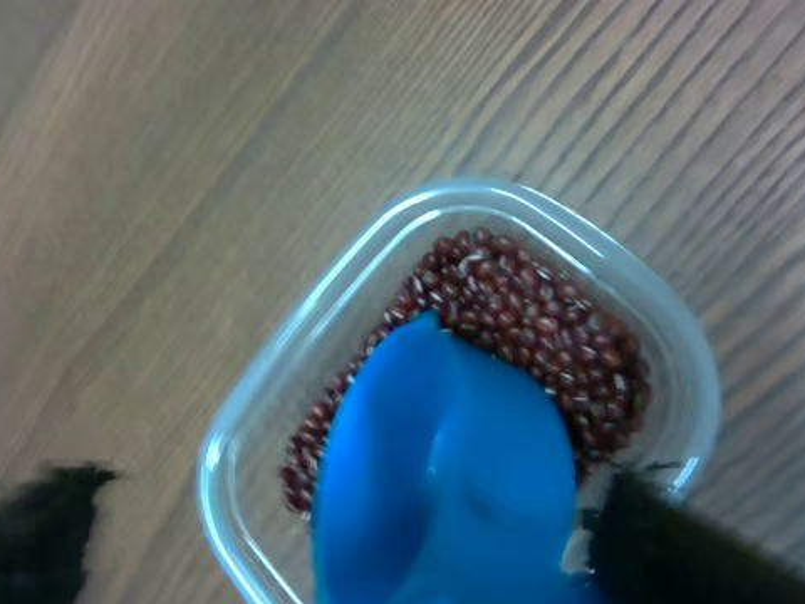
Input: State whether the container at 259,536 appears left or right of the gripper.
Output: left
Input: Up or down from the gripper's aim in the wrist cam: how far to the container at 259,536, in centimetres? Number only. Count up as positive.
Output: -8.5
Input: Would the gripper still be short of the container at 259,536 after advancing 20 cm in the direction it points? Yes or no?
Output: no
